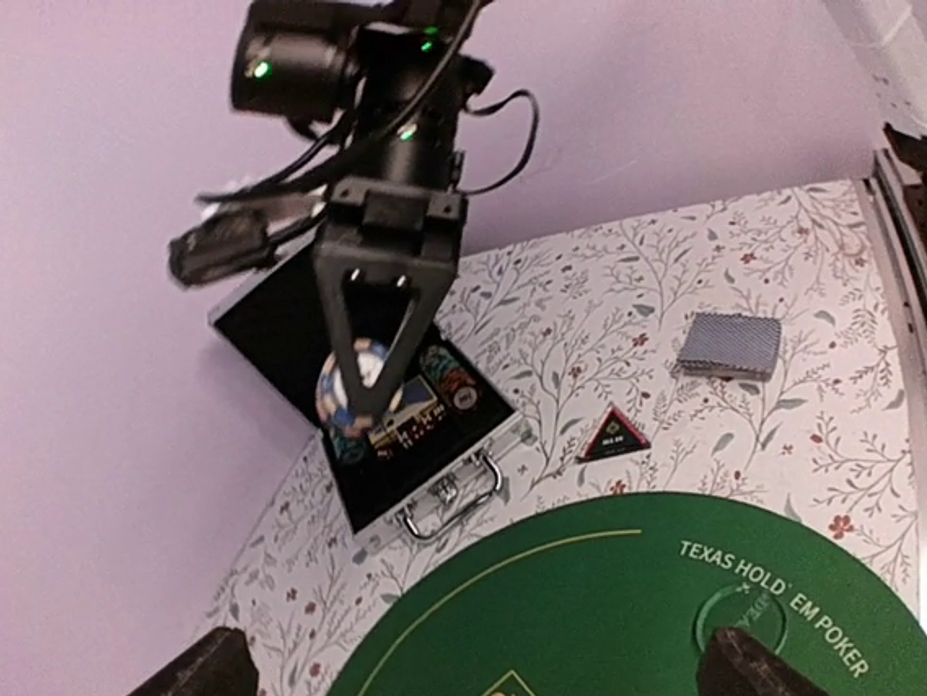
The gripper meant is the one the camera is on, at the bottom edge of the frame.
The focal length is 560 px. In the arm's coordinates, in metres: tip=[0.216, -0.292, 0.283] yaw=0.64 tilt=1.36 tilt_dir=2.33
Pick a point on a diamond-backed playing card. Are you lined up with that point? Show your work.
Diamond-backed playing card: at (738, 346)
Going straight down, the gripper lands: below the image
Gap right in the image ≈ 0.124 m
Gap up in the image ≈ 0.328 m
Image right, in the arm's axes = (cos(yaw), sin(yaw)) = (cos(0.64), sin(0.64)) = (0.802, 0.597)
Image up, in the arm's axes = (-sin(yaw), cos(yaw)) = (-0.597, 0.802)
Move = gap right × image right + gap up × image up = 0.124 × (0.802, 0.597) + 0.328 × (-0.597, 0.802) = (-0.096, 0.337) m
New position = tip + move = (0.216, -0.292) + (-0.096, 0.337) = (0.120, 0.045) m
Length of the move = √((-0.096)² + 0.337²) = 0.350 m
Lined up (within 0.02 m)? 0.350 ≥ 0.02, so no
